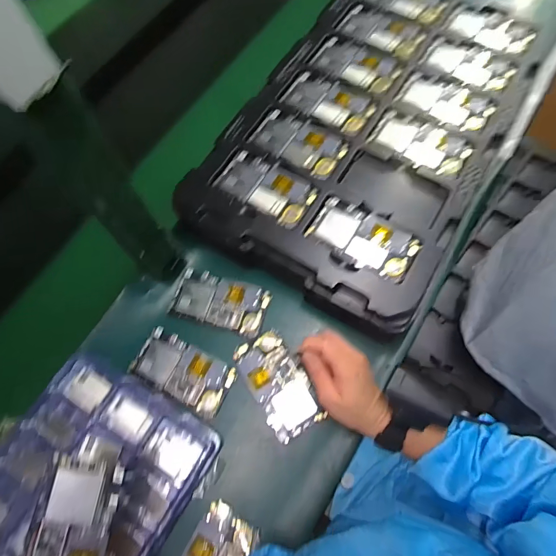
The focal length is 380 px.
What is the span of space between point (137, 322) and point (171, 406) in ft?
0.391

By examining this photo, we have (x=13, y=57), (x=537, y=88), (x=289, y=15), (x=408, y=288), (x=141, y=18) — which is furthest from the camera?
(x=141, y=18)

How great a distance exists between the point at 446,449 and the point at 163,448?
0.301 metres

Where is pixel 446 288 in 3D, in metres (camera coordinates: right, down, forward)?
(0.307, 0.019, 0.699)

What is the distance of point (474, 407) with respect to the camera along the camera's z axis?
61.6 cm

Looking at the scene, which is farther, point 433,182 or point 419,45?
point 419,45

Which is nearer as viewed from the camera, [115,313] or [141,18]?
[115,313]

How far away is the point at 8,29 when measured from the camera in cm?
22.7

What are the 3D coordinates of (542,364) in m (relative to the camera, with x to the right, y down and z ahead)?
(0.338, 0.110, 0.491)

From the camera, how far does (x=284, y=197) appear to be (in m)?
0.493

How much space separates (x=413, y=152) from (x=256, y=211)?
0.227m

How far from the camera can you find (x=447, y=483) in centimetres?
37.3

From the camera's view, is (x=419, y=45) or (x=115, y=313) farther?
(x=419, y=45)

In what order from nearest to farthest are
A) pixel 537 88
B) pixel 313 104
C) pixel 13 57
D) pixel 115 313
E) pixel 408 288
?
pixel 13 57, pixel 408 288, pixel 115 313, pixel 313 104, pixel 537 88

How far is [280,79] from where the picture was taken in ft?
1.839

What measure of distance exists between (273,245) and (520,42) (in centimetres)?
51.6

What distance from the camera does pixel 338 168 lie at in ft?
1.666

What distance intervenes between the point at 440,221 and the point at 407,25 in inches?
13.62

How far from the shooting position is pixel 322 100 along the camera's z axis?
1.802 ft

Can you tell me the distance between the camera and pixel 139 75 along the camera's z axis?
0.700 m

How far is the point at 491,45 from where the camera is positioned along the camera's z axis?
59.0 cm

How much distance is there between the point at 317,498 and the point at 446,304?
16.32 inches

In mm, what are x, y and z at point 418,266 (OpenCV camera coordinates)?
(167, -13, 458)
